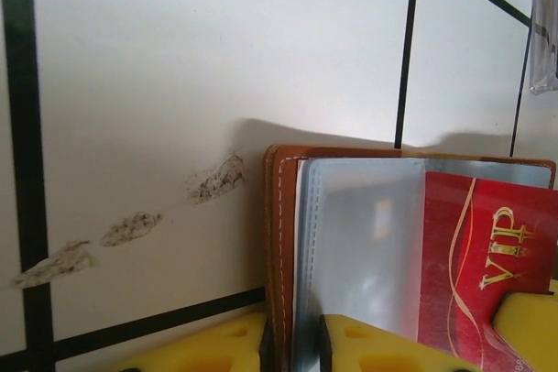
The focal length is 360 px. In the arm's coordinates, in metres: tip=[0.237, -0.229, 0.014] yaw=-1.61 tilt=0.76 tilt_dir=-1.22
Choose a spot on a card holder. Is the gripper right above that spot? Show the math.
Card holder: at (283, 243)
Where the gripper would land: (296, 330)
Gap right in the picture ≈ -0.008 m
Gap up in the picture ≈ 0.026 m
Picture right, in the arm's axes = (cos(yaw), sin(yaw)) = (cos(-1.61), sin(-1.61)) = (-0.039, -0.999)
Picture up, in the arm's axes = (-sin(yaw), cos(yaw)) = (0.999, -0.039)
Move = gap right × picture right + gap up × picture up = -0.008 × (-0.039, -0.999) + 0.026 × (0.999, -0.039) = (0.026, 0.007) m
Target = tip + move = (0.237, -0.229) + (0.026, 0.007) = (0.263, -0.222) m
Length of the move = √(0.026² + 0.007²) = 0.027 m
Lined up (within 0.02 m)? 0.027 ≥ 0.02, so no
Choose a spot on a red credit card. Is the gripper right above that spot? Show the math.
Red credit card: at (486, 269)
Where the gripper would land: (296, 330)
Gap right in the picture ≈ 0.071 m
Gap up in the picture ≈ 0.003 m
Picture right, in the arm's axes = (cos(yaw), sin(yaw)) = (cos(-1.61), sin(-1.61)) = (-0.039, -0.999)
Picture up, in the arm's axes = (-sin(yaw), cos(yaw)) = (0.999, -0.039)
Move = gap right × picture right + gap up × picture up = 0.071 × (-0.039, -0.999) + 0.003 × (0.999, -0.039) = (0.000, -0.071) m
Target = tip + move = (0.237, -0.229) + (0.000, -0.071) = (0.237, -0.300) m
Length of the move = √(0.000² + (-0.071)²) = 0.071 m
Lined up (within 0.02 m)? 0.071 ≥ 0.02, so no
